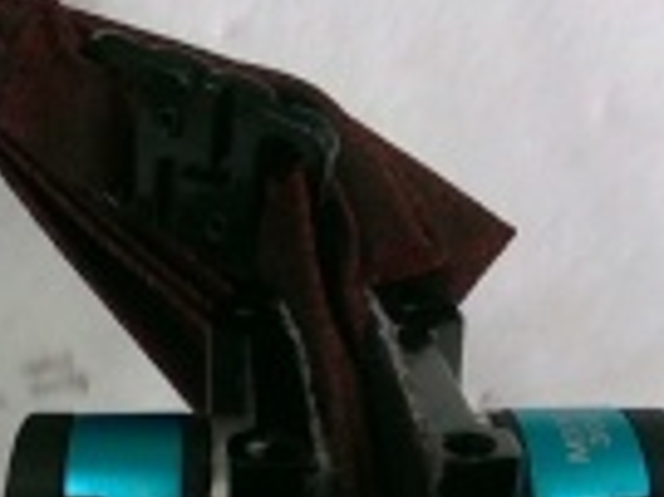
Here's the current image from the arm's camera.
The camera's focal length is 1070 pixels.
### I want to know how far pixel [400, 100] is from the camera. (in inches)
~6.4 inches

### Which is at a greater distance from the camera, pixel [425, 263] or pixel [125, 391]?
pixel [125, 391]

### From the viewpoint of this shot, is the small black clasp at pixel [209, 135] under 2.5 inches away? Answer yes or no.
no

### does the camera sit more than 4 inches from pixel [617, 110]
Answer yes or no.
yes

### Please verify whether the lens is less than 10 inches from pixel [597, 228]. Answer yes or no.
yes

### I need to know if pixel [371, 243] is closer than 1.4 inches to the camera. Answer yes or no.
no

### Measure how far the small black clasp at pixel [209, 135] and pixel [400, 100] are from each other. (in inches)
~3.2 inches

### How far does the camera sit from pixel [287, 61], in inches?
~6.4 inches

